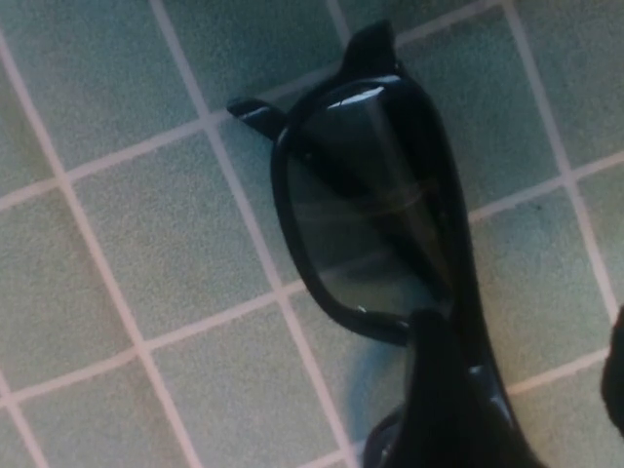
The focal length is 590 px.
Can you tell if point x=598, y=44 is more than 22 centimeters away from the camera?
No.

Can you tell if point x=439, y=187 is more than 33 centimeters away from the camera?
No.

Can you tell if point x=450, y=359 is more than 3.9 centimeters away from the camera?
Yes.

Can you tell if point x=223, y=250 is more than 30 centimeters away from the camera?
No.

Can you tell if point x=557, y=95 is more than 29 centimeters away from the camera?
No.

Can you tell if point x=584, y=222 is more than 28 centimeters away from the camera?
No.

